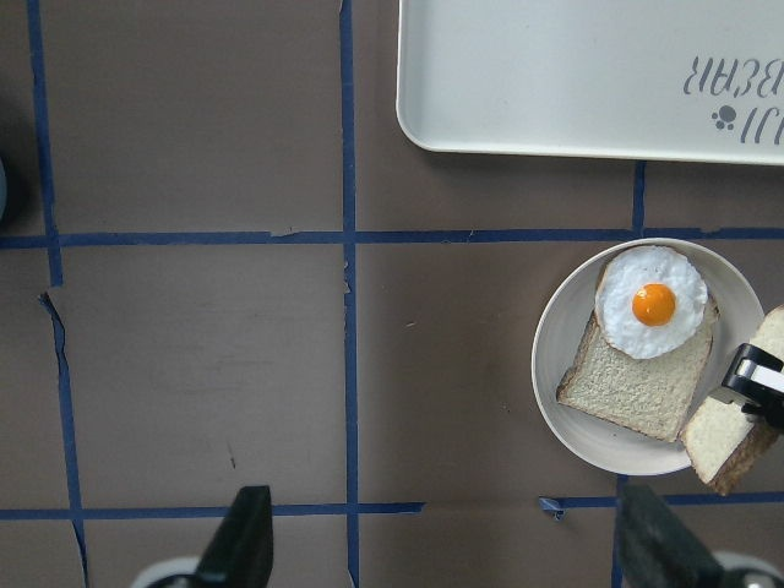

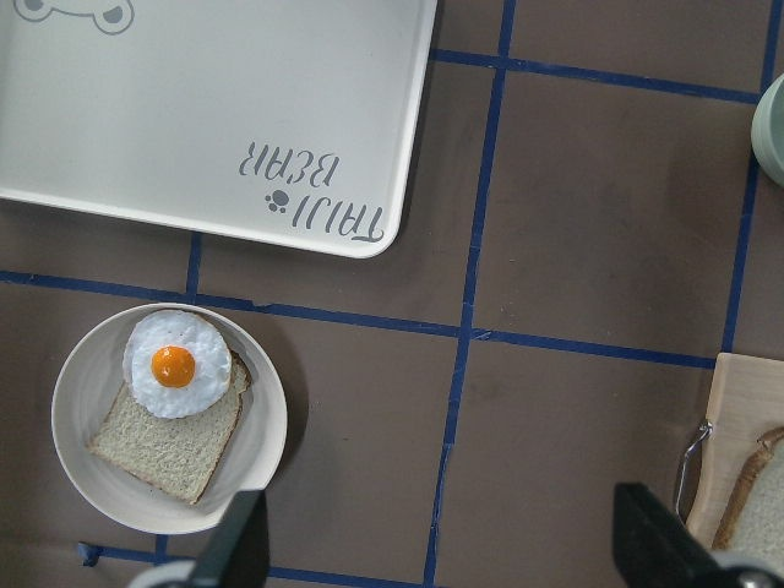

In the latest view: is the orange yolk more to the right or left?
left
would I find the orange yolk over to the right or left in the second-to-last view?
right
